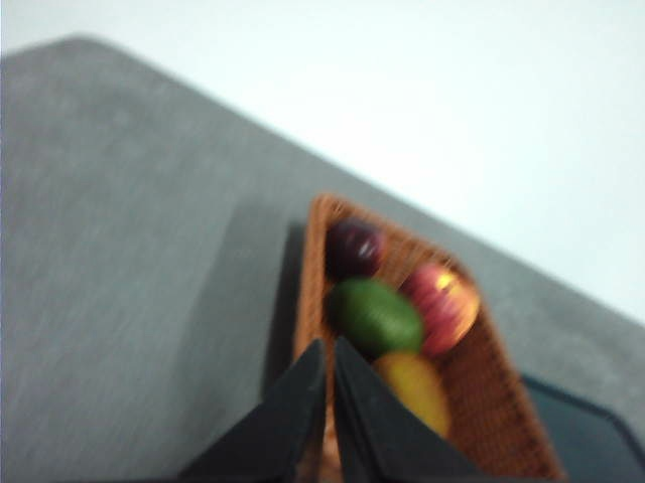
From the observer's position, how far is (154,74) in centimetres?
65.7

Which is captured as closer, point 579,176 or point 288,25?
point 288,25

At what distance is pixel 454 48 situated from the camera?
662 millimetres

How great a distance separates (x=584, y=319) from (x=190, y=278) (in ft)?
2.279

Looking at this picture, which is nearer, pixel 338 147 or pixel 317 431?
pixel 317 431

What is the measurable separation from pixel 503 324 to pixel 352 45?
1.433ft

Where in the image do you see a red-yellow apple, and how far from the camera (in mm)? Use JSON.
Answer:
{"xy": [443, 304], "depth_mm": 386}

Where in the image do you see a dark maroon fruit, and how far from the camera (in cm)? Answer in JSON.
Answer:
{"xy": [352, 249], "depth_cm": 41.5}

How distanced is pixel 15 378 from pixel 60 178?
0.193 m

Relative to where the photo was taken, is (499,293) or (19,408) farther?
(499,293)

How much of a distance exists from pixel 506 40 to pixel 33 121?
60.1 centimetres

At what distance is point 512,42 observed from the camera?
660mm

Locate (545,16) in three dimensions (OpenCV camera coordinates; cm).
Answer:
(30.2, -31.7, 64.4)

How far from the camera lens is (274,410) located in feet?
0.280

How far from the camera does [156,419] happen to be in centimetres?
25.3

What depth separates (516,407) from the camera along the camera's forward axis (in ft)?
1.132

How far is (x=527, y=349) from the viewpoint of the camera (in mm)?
573

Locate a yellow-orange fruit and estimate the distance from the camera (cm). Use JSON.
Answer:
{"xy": [414, 387], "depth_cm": 30.0}

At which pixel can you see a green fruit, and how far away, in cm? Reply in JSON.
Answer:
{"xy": [378, 315], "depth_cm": 35.1}

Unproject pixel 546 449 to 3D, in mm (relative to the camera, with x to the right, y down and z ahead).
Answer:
(147, 141, 312)

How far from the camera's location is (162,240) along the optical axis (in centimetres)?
37.4
